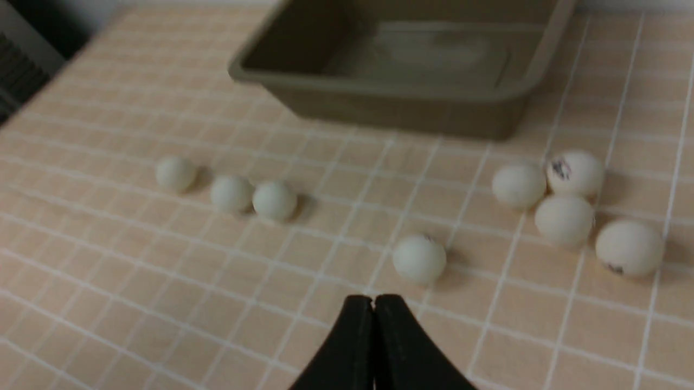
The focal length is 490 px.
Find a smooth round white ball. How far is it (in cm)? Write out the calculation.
Pixel: (565, 213)
Endpoints: (562, 245), (565, 195)
Apparent span = √((565 − 562)² + (245 − 195)²) = 50 px
Real span ≈ 3.6 cm
Distance = focal length × real span / apparent span = 490 × 3.6 / 50 = 35.3 cm
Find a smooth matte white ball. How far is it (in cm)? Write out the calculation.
Pixel: (177, 169)
Endpoints: (156, 166), (194, 180)
Apparent span = √((194 − 156)² + (180 − 166)²) = 40 px
Real span ≈ 4.1 cm
Distance = focal length × real span / apparent span = 490 × 4.1 / 40 = 50.2 cm
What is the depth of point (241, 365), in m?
0.391
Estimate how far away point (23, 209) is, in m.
0.611
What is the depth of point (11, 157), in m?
0.699
